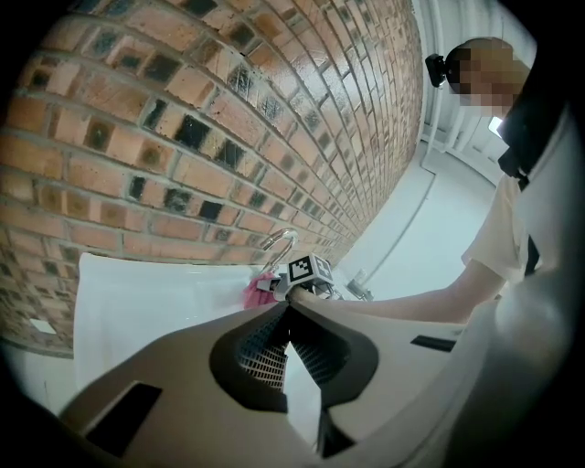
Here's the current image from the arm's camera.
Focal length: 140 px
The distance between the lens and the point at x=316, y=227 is 64.2 cm.
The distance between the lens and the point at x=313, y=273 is 25.7 cm.
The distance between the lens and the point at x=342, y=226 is 87.7 cm.
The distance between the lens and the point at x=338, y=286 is 107.9 cm.
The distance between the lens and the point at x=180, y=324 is 22.4 cm.
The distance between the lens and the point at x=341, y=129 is 35.2 cm.
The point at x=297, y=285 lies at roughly 26.8 cm from the camera.
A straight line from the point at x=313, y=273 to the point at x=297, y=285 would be 4.3 cm long.
